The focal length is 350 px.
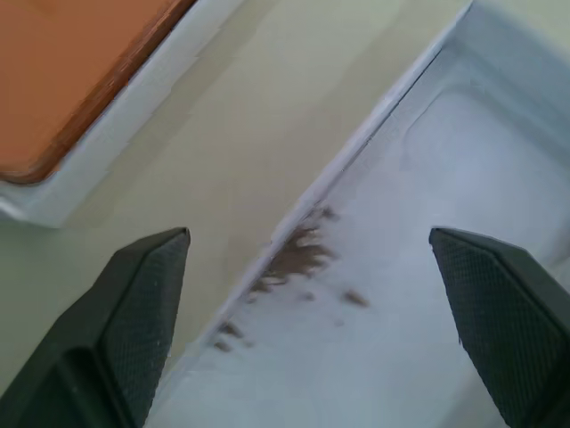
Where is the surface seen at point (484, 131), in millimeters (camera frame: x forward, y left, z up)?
(163, -96, 38)

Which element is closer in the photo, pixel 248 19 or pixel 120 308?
pixel 120 308

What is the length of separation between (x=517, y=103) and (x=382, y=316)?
12.1cm

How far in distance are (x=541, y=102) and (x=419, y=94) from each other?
0.194ft

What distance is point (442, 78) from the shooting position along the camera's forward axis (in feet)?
0.54

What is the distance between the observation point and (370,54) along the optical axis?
17.1cm

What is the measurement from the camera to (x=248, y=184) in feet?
0.51

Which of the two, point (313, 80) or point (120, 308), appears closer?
point (120, 308)

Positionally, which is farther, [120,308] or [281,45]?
[281,45]

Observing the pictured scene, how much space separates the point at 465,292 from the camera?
0.08m

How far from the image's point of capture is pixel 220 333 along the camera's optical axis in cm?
14.2

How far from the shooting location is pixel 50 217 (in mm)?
137

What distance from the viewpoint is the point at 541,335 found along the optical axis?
6.1 cm

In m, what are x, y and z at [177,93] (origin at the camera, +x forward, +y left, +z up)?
(0.161, 0.047, 0.055)

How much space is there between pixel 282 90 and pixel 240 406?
13.7 cm

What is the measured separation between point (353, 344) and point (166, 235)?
0.09m

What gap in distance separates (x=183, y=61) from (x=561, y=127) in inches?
7.08

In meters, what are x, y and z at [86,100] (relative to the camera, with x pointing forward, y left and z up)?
(0.126, 0.070, 0.041)

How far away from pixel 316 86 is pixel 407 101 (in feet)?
0.14

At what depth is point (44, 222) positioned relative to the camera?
13.7 cm

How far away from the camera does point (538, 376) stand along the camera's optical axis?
0.06 meters
